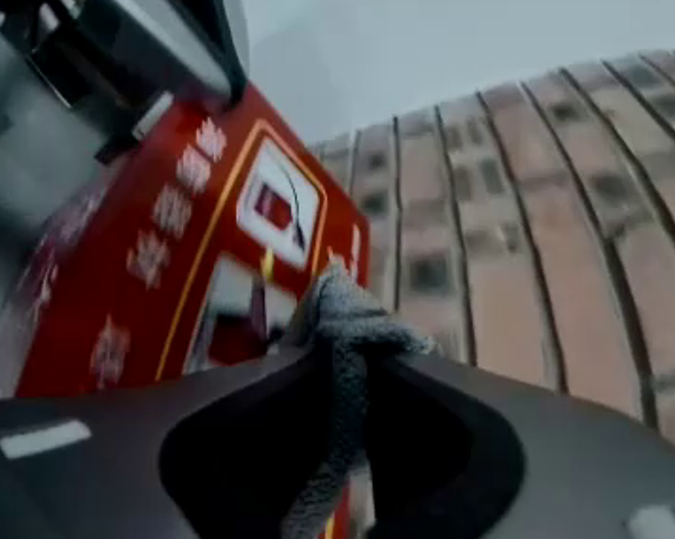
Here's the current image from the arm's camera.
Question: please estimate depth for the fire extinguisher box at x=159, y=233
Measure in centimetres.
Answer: 10.7

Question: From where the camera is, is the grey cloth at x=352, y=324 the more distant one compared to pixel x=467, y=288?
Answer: No

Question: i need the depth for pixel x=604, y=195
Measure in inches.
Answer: 7.2

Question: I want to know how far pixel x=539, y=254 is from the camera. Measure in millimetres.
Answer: 201

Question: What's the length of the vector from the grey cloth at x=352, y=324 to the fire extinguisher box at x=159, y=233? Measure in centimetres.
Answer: 8.5

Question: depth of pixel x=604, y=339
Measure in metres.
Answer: 0.154

